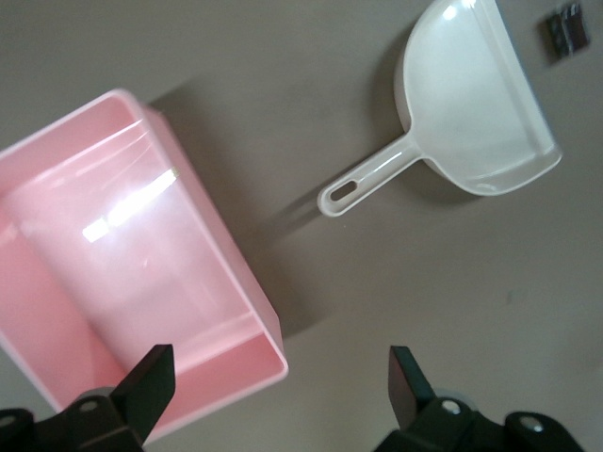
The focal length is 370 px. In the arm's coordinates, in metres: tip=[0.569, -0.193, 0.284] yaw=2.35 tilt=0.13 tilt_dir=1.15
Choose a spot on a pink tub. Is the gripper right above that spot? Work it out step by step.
Pink tub: at (122, 263)
Going straight down, the gripper lands at: (285, 232)
Gap right in the picture ≈ -0.199 m
Gap up in the picture ≈ -0.032 m
Picture right, in the arm's axes = (cos(yaw), sin(yaw)) = (cos(2.35), sin(2.35)) = (-0.703, 0.711)
Picture up, in the arm's axes = (-sin(yaw), cos(yaw)) = (-0.711, -0.703)
Move = gap right × picture right + gap up × picture up = -0.199 × (-0.703, 0.711) + (-0.032) × (-0.711, -0.703) = (0.163, -0.119) m
Goal = tip + move = (0.569, -0.193) + (0.163, -0.119) = (0.732, -0.312) m
Length of the move = √(0.163² + (-0.119)²) = 0.202 m
Lined up (within 0.02 m)? 0.202 ≥ 0.02, so no
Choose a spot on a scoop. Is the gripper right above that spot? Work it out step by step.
Scoop: at (469, 113)
Going straight down, the gripper lands at: (285, 232)
Gap right in the picture ≈ 0.219 m
Gap up in the picture ≈ 0.138 m
Picture right, in the arm's axes = (cos(yaw), sin(yaw)) = (cos(2.35), sin(2.35)) = (-0.703, 0.711)
Picture up, in the arm's axes = (-sin(yaw), cos(yaw)) = (-0.711, -0.703)
Move = gap right × picture right + gap up × picture up = 0.219 × (-0.703, 0.711) + 0.138 × (-0.711, -0.703) = (-0.252, 0.059) m
Goal = tip + move = (0.569, -0.193) + (-0.252, 0.059) = (0.317, -0.134) m
Length of the move = √((-0.252)² + 0.059²) = 0.259 m
Lined up (within 0.02 m)? 0.259 ≥ 0.02, so no
